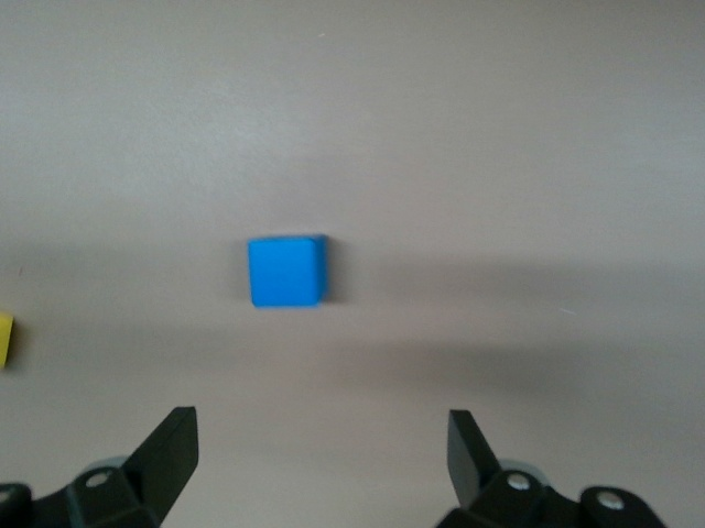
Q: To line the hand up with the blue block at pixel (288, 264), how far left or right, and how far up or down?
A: left: 3.5 centimetres; up: 4.4 centimetres
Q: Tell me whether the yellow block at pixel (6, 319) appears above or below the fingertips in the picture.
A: above
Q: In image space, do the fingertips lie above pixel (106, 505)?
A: yes
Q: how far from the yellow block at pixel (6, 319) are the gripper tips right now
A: 38.0 centimetres
